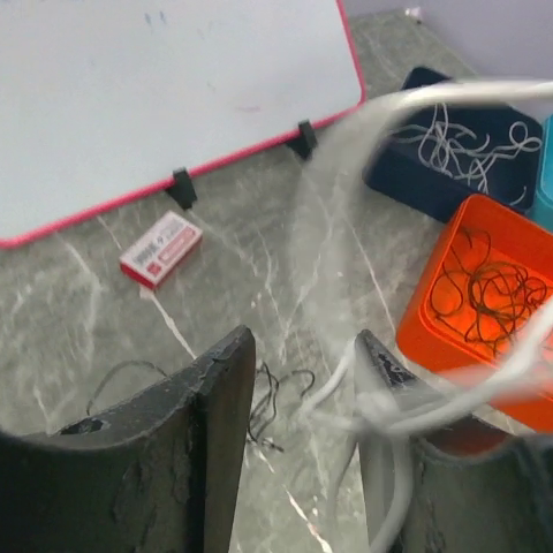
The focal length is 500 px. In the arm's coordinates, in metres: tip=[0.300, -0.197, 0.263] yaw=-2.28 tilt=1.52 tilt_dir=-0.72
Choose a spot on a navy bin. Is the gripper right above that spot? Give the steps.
Navy bin: at (389, 173)
Where the gripper would land: (224, 509)
Error right in the image ≈ 0.128 m
Error up in the image ≈ 0.336 m
Image right, in the arm's axes = (cos(yaw), sin(yaw)) = (cos(-2.28), sin(-2.28)) = (-0.651, -0.759)
Image up, in the arm's axes = (-sin(yaw), cos(yaw)) = (0.759, -0.651)
Move = error right × image right + error up × image up = 0.128 × (-0.651, -0.759) + 0.336 × (0.759, -0.651) = (0.172, -0.316) m
New position = tip + move = (0.300, -0.197) + (0.172, -0.316) = (0.472, -0.513) m
Distance to move = √(0.172² + (-0.316)²) = 0.360 m
Lined up (within 0.02 m)? 0.360 ≥ 0.02, so no
